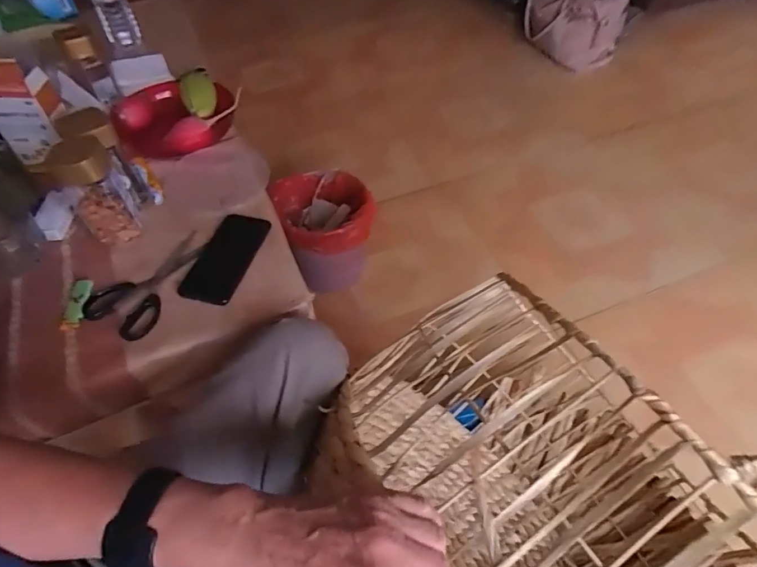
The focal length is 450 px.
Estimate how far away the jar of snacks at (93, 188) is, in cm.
64.4
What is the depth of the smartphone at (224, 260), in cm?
65.1
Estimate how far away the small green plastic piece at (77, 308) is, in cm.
60.1
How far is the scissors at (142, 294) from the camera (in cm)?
63.3
